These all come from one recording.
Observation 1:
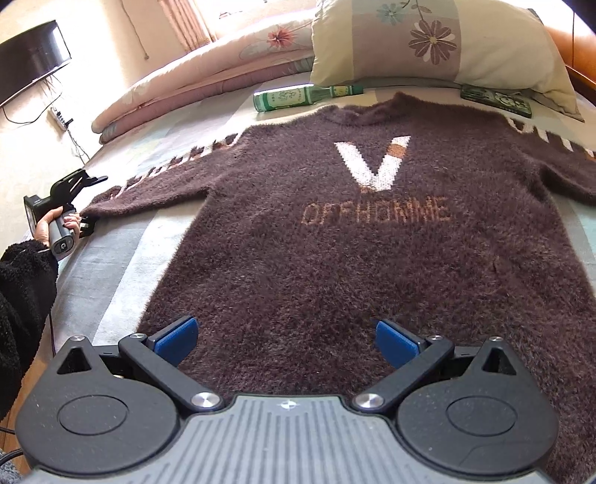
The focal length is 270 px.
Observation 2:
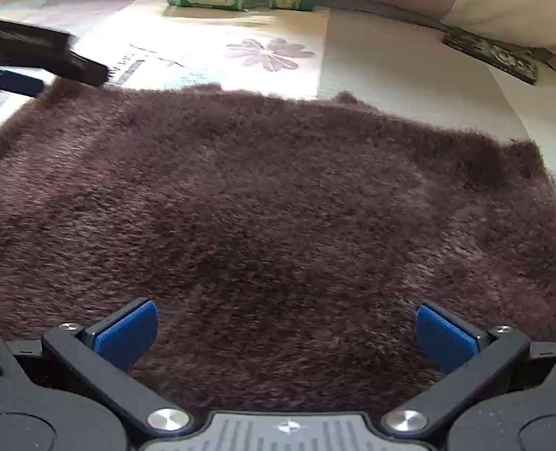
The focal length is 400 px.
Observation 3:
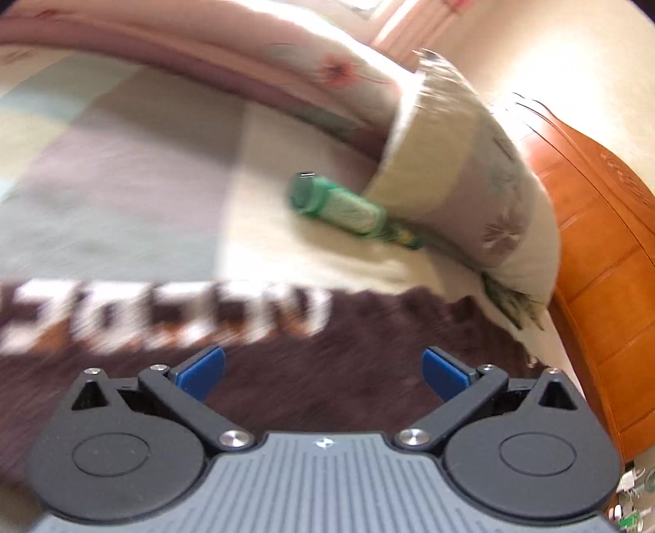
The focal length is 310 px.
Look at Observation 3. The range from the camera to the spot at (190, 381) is ten centimetres.
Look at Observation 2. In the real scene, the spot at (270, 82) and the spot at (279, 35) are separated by fourteen centimetres, point to point.
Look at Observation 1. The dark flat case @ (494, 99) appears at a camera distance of thirty-seven centimetres.
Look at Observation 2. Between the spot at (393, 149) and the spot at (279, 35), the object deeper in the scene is the spot at (279, 35).
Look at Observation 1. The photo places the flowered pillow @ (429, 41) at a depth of thirty-eight centimetres.
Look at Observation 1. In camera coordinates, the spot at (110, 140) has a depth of one hundred five centimetres.
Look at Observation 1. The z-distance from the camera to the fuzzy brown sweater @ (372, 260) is twenty-two centimetres.
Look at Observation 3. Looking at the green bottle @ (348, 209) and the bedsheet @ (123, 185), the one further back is the green bottle.
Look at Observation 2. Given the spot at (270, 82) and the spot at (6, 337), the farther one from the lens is the spot at (270, 82).
